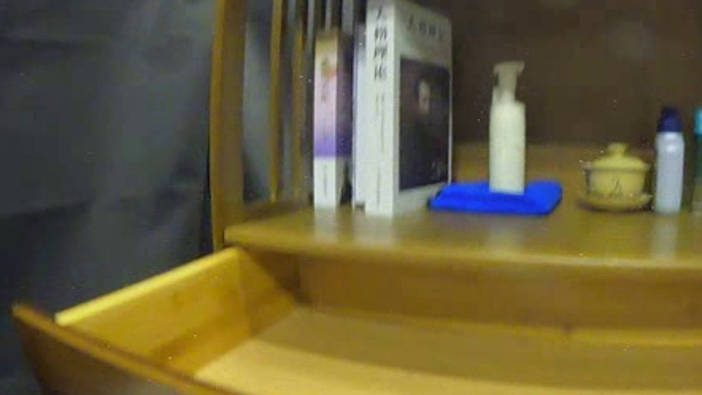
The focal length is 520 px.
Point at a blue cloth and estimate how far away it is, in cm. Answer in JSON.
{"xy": [464, 195], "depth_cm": 57.7}
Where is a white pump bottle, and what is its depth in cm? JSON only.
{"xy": [507, 113], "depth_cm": 59.1}
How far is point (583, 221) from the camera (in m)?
0.494
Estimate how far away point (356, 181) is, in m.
0.593
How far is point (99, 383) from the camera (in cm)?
22.3
